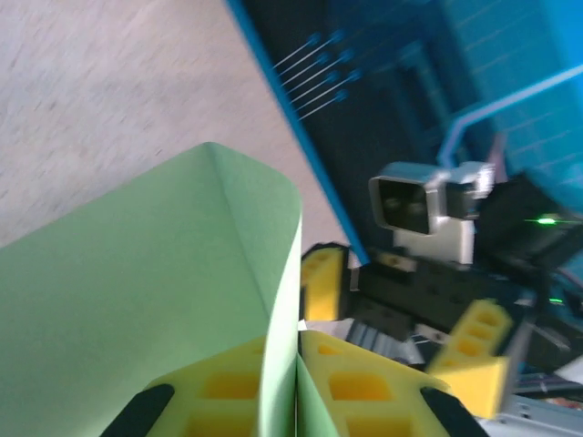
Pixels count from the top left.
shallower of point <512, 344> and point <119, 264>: point <512, 344>
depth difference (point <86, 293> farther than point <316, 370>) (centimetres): 17.9
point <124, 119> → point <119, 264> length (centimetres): 16.7
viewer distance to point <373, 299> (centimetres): 27.6
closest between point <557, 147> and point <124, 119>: point <124, 119>
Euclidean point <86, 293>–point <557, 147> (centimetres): 66.0
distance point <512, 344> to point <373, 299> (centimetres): 11.3
